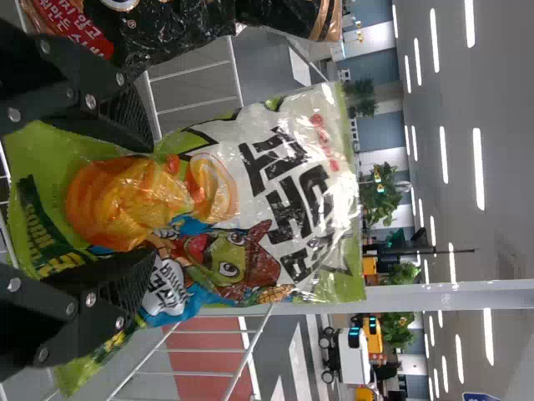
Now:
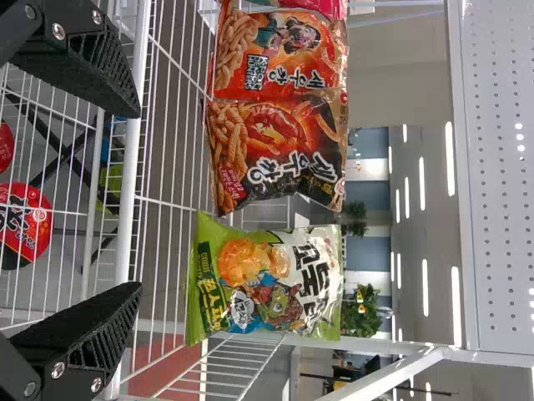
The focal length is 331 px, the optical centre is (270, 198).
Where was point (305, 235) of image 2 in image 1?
[268, 116]
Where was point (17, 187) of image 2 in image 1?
out of view
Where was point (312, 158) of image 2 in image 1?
out of view
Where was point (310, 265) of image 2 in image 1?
[286, 178]
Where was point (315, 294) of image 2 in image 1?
[305, 233]
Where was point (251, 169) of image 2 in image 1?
out of view
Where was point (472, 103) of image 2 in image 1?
out of view
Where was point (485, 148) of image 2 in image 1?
out of view
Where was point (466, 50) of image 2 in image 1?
out of view
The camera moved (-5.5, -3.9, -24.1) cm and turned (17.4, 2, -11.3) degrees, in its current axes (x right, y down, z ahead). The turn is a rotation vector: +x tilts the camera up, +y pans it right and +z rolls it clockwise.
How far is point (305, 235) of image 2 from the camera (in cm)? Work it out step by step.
Match in image 1: (268, 116)
Lens distortion: small
Corrected for the turn = (268, 116) rotated by (-17.4, -2, 11.3) degrees = (263, 218)
Parallax in x = 263 - 305 = -42 px
Pixels from centre = 263 - 270 = -7 px
Depth = (focal length × move right - pixels from centre × move ahead) / parallax = (331 × (-5.5) - (-7) × (-24.1)) / (-42) = (-1820.5 - 168.7) / (-42) = -1989.2 / (-42) = 47.4 cm
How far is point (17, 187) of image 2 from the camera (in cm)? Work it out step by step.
Match in image 1: out of view, so can't triangulate
Depth ≈ 48.9 cm
